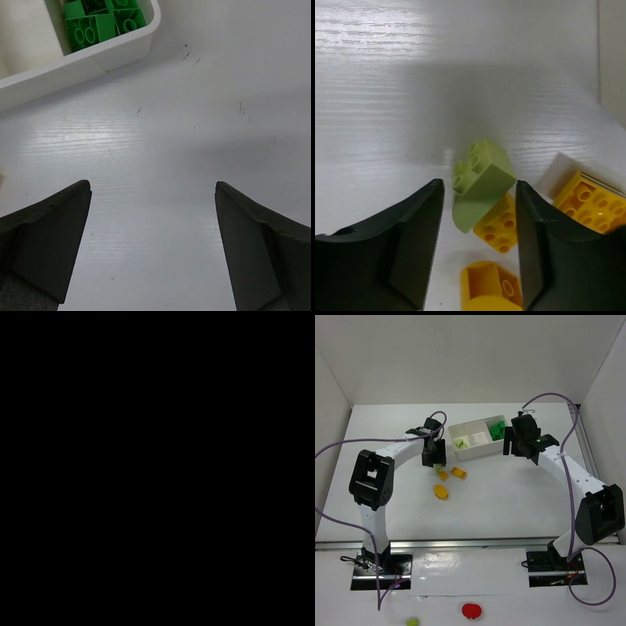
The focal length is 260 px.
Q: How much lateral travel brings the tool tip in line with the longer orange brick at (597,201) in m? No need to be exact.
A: right: 0.08 m
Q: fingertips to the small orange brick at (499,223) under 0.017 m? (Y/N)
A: N
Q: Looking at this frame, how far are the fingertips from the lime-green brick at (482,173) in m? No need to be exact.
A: about 0.02 m
